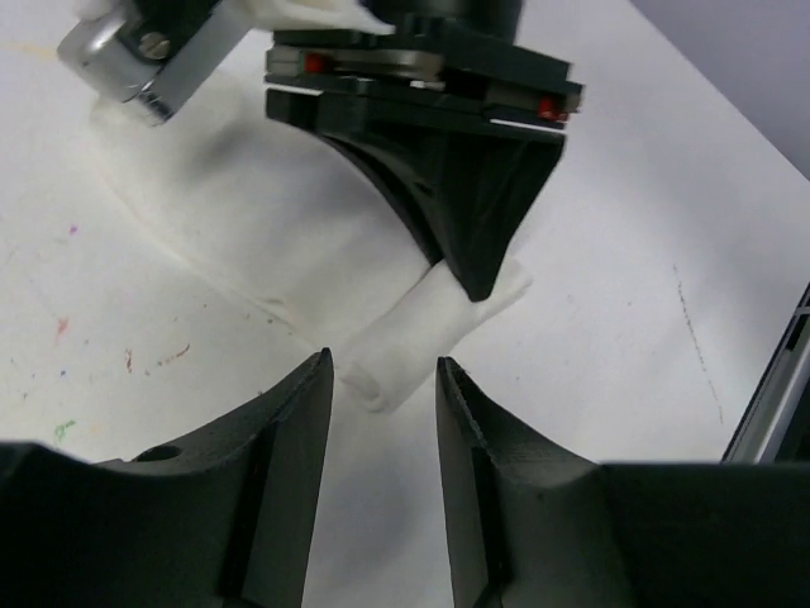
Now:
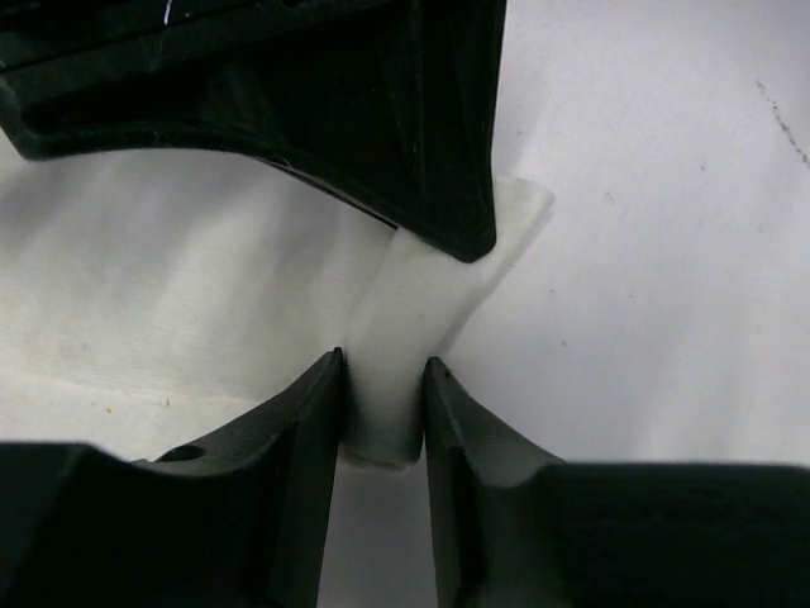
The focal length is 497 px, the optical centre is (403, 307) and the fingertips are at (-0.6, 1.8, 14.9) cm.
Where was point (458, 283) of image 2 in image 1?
[466, 310]
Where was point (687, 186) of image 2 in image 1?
[618, 311]
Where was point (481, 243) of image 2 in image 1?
[483, 292]
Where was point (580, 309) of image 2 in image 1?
[533, 359]
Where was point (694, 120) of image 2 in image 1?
[631, 273]
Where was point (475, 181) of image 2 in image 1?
[497, 251]
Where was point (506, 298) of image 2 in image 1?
[486, 334]
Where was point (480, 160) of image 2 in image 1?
[504, 240]
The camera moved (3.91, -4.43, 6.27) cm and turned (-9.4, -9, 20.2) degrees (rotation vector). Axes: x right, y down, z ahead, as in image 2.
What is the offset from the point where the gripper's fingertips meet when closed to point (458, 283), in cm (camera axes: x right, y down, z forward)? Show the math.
In image 1: (466, 310)
Lens distortion: small
Corrected for the turn = (466, 310) rotated by (9.4, 9, -20.2) degrees = (530, 191)
Disparity in y = 191 - 283 = -92 px
Pixels from centre = 191 - 307 = -116 px
Depth = (focal length · move down - pixels from centre · move ahead) / disparity = (497 · (-4.43) - (-116) · 6.27) / (-92) = (-2201.71 - (-727.32)) / (-92) = -1474.39 / (-92) = 16.0 cm
Right of the camera = (x - centre x) · depth / focal length = (458 - 403) · 16.0 / 497 = 1.8 cm
Down from the camera = (y - centre y) · depth / focal length = (283 - 307) · 16.0 / 497 = -0.8 cm
Offset = (right, down, depth) - fingertips = (1.8, -0.8, 16.0) - (-0.6, 1.8, 14.9) = (2.4, -2.6, 1.1) cm
Between the fingers? no
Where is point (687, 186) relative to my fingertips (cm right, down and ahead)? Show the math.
In image 1: (618, 311)
Lens distortion: small
Corrected for the turn = (618, 311) rotated by (9.4, 9, -20.2) degrees = (695, 129)
Disparity in y = 129 - 186 = -57 px
Pixels from centre = 129 - 307 = -178 px
Depth = (focal length · move down - pixels from centre · move ahead) / disparity = (497 · (-4.43) - (-178) · 6.27) / (-57) = (-2201.71 - (-1116.06)) / (-57) = -1085.65 / (-57) = 19.0 cm
Right of the camera ≈ 11.1 cm
Down from the camera ≈ -4.6 cm
Offset = (right, down, depth) - fingertips = (11.1, -4.6, 19.0) - (-0.6, 1.8, 14.9) = (11.7, -6.4, 4.1) cm
Between the fingers? no
